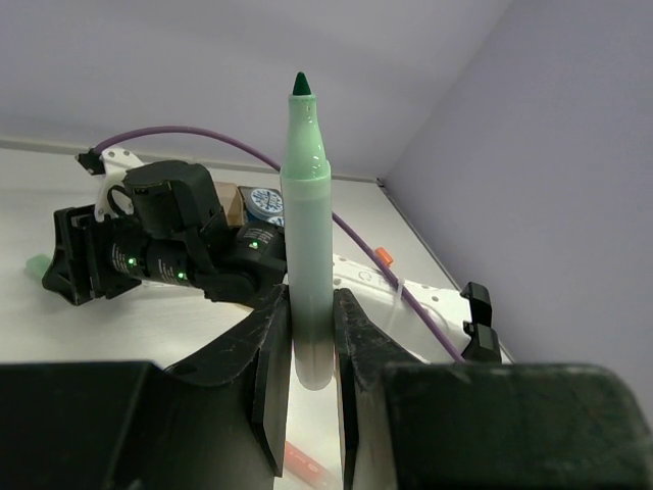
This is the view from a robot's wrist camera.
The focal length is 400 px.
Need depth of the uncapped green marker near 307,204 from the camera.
11.5 centimetres
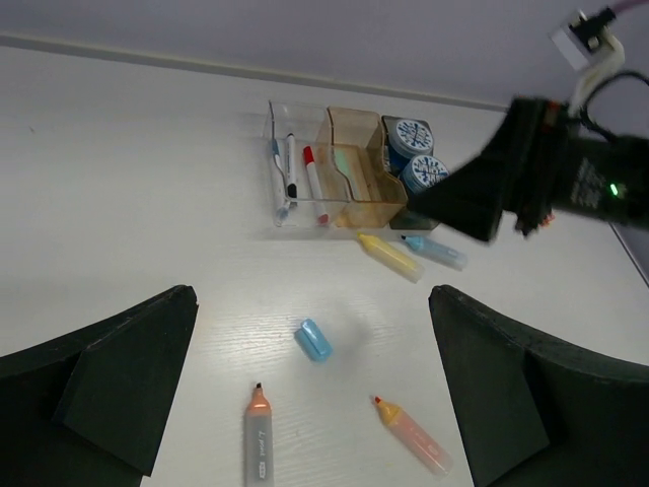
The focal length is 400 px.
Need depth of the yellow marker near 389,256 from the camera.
51.7 centimetres
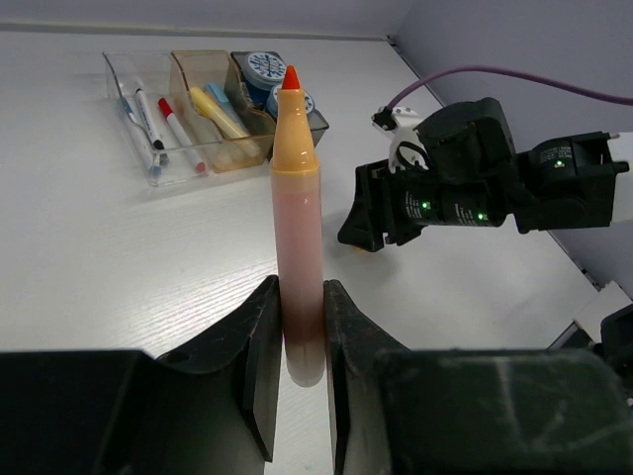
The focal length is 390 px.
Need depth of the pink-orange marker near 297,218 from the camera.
10.9 centimetres
